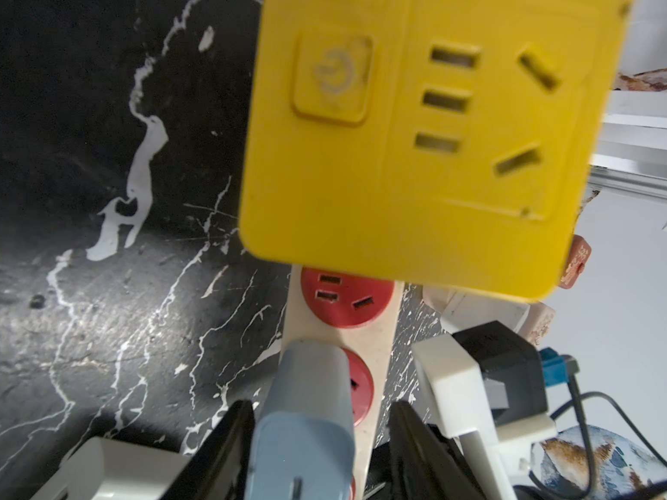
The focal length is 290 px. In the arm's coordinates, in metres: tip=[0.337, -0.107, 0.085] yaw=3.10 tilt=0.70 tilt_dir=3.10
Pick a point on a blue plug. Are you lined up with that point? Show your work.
Blue plug: at (300, 447)
Going straight down, the gripper lands at: (225, 303)
Error right in the picture ≈ -0.017 m (as if seen from straight overhead; perspective puts the point's pixel right of the landing spot)
Error up in the picture ≈ 0.015 m (as if seen from straight overhead; perspective puts the point's pixel below the landing spot)
Picture right, in the arm's axes = (cos(yaw), sin(yaw)) = (cos(3.10), sin(3.10)) = (-0.999, 0.042)
Picture up, in the arm's axes = (-sin(yaw), cos(yaw)) = (-0.042, -0.999)
Move = error right × picture right + error up × picture up = -0.017 × (-0.999, 0.042) + 0.015 × (-0.042, -0.999) = (0.016, -0.016) m
New position = tip + move = (0.337, -0.107) + (0.016, -0.016) = (0.353, -0.123) m
Distance to move = √(0.016² + (-0.016)²) = 0.023 m
Lined up (within 0.02 m)? 0.023 ≥ 0.02, so no
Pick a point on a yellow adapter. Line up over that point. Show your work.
Yellow adapter: at (411, 135)
Going straight down, the gripper lands at: (225, 303)
Error right in the picture ≈ 0.007 m
Error up in the picture ≈ 0.082 m
Picture right, in the arm's axes = (cos(yaw), sin(yaw)) = (cos(3.10), sin(3.10)) = (-0.999, 0.042)
Picture up, in the arm's axes = (-sin(yaw), cos(yaw)) = (-0.042, -0.999)
Move = error right × picture right + error up × picture up = 0.007 × (-0.999, 0.042) + 0.082 × (-0.042, -0.999) = (-0.010, -0.082) m
New position = tip + move = (0.337, -0.107) + (-0.010, -0.082) = (0.327, -0.189) m
Distance to move = √((-0.010)² + (-0.082)²) = 0.083 m
Lined up before the move (within 0.02 m)? 0.083 ≥ 0.02, so no
